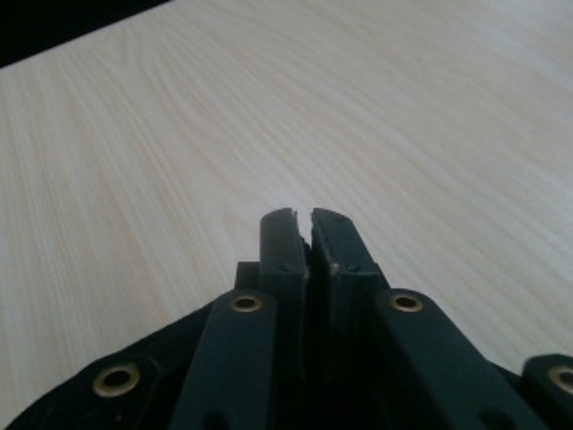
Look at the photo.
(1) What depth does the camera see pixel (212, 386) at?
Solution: About 5.3 cm
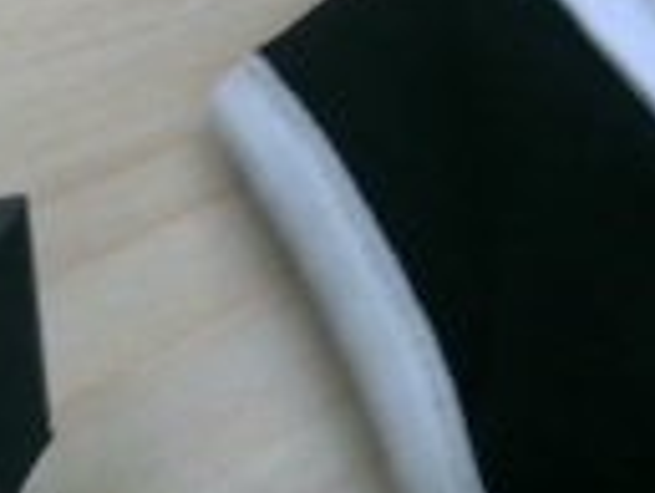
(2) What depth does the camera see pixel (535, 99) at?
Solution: About 11.7 cm
